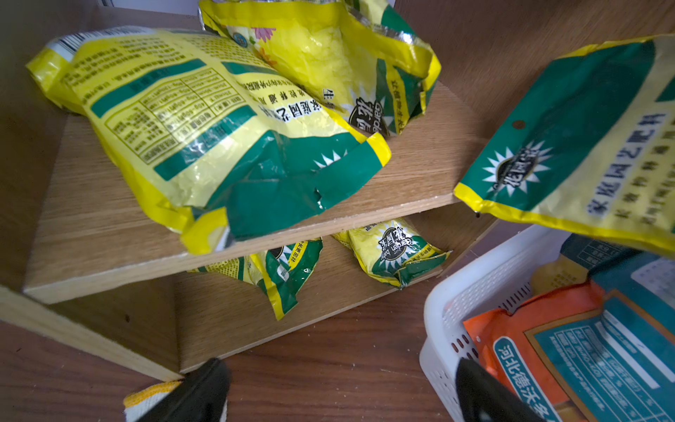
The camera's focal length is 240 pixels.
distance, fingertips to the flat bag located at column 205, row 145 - 3.9 inches
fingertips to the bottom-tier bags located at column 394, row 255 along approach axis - 6.3 inches
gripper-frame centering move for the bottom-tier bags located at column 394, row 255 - right: 2.5 inches / down: 2.4 inches
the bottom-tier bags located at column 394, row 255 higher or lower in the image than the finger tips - higher
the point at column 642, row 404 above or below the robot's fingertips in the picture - below
